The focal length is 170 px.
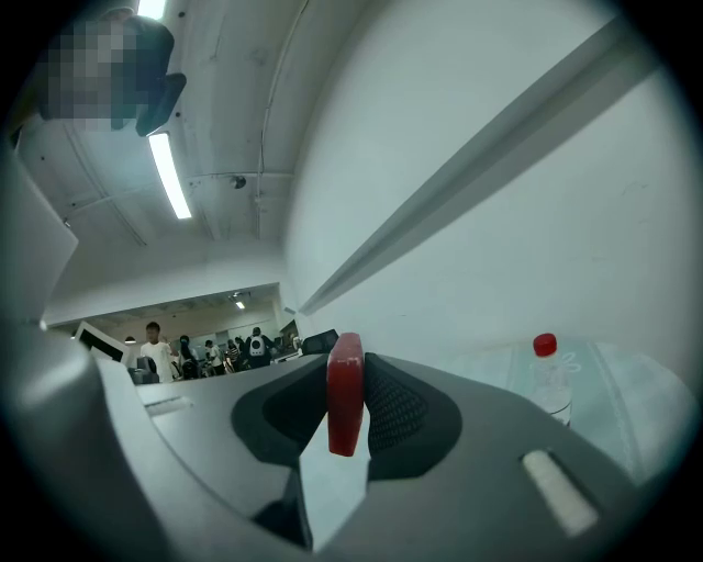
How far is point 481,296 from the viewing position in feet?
2.02

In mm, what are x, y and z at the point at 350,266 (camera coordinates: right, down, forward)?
(-8, -94, 1361)

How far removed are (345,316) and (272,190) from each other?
6.535 ft

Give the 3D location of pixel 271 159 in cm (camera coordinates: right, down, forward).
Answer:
(-96.0, -141.7, 163.4)

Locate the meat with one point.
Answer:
(343, 392)

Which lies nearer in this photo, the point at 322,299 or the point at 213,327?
the point at 322,299

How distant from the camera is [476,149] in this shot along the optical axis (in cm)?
44.6

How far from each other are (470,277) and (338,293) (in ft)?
4.21

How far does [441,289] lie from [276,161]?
2.21 metres

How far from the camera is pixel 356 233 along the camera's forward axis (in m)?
1.04

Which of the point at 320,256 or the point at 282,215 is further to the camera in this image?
the point at 282,215

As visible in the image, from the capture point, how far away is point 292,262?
2.56 metres

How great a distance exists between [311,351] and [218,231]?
2.85 meters

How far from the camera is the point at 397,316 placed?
3.555ft

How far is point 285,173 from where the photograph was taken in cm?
187.7

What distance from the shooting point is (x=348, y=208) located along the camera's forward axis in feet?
3.45

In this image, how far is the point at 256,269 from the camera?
2.89m

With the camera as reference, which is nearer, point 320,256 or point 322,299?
point 320,256
